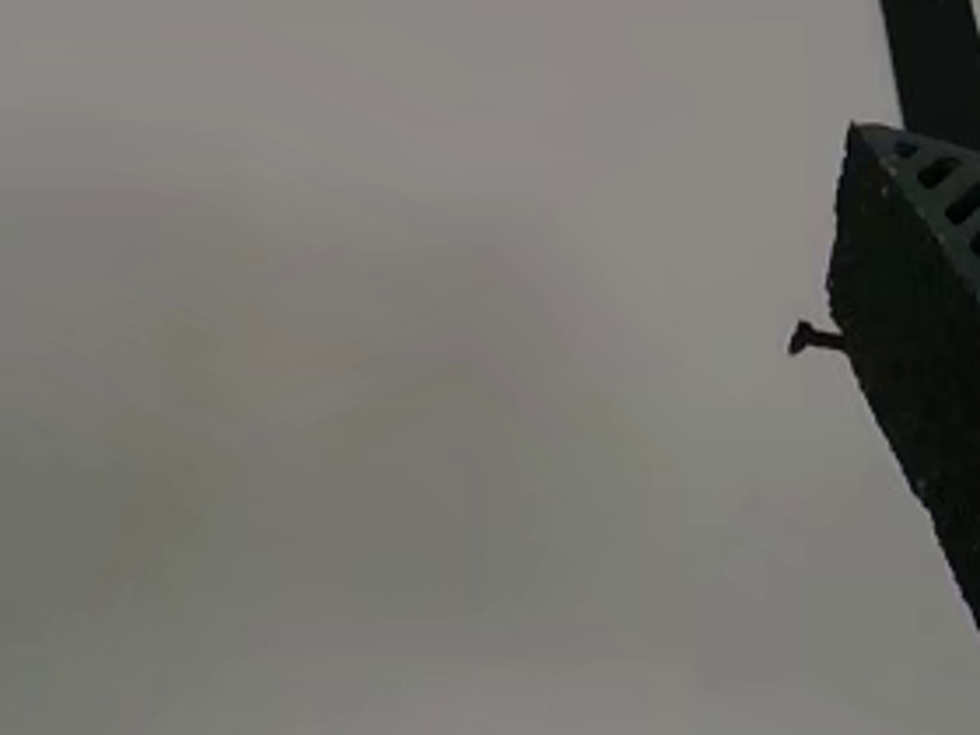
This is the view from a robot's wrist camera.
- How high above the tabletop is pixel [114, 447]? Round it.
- 0 cm
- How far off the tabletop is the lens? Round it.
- 27 cm
